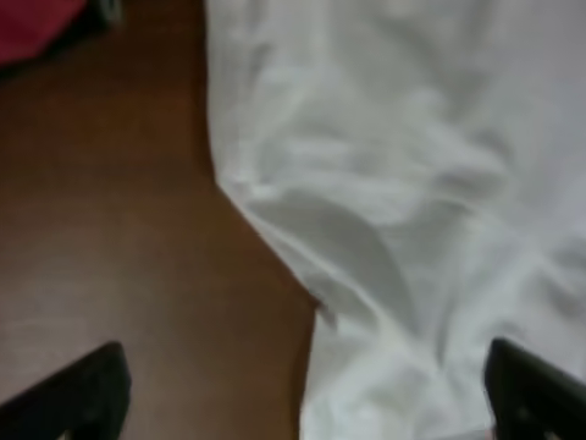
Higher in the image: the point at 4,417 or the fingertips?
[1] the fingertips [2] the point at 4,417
1
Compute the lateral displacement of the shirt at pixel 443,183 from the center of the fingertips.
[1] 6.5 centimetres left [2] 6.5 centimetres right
2
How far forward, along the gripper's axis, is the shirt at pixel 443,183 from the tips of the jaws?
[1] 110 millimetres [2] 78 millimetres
1
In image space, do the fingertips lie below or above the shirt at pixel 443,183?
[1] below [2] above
1
